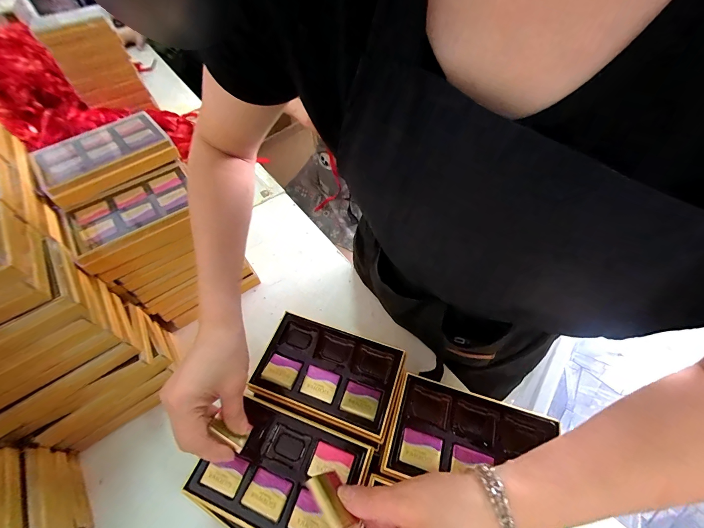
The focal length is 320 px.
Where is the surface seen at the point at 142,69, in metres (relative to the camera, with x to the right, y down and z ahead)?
(-0.839, -0.778, 1.262)

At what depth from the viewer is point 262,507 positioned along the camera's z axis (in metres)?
0.295

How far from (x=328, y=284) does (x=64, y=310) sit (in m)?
0.400

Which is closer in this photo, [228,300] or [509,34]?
[509,34]

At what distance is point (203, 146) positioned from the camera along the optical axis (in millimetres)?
334

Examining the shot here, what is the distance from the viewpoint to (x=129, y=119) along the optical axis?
1.632 ft

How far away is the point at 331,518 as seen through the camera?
22.0cm

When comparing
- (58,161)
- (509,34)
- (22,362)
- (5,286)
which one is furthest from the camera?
(58,161)

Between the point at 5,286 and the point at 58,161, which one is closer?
the point at 5,286

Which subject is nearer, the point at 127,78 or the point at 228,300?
the point at 228,300

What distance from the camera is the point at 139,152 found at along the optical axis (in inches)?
18.14

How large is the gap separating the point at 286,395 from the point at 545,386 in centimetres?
42.5

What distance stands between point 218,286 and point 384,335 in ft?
1.141

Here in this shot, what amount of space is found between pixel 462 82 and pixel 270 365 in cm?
33.4

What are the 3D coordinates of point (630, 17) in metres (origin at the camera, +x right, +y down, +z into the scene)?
(0.104, -0.092, 0.117)

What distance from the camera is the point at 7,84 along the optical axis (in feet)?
3.024

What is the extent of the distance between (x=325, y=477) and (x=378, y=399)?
11.9 centimetres

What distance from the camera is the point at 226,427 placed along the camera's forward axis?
11.72 inches

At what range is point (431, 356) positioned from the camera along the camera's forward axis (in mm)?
565

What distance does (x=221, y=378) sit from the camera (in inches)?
11.12

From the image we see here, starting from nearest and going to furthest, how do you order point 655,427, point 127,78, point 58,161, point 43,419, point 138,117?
point 655,427, point 43,419, point 58,161, point 138,117, point 127,78

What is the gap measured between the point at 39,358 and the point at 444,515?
0.415 meters

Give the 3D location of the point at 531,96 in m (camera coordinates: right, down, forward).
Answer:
(0.086, -0.080, 0.151)
